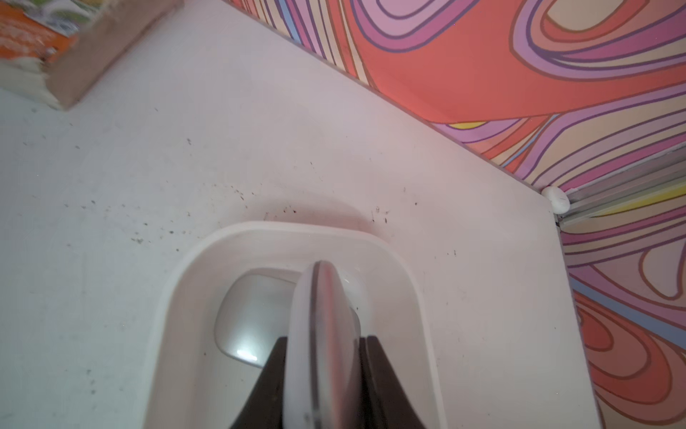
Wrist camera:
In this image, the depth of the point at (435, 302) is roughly 254 millimetres.
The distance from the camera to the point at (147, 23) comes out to 251 millimetres.
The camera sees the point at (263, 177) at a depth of 239 millimetres.
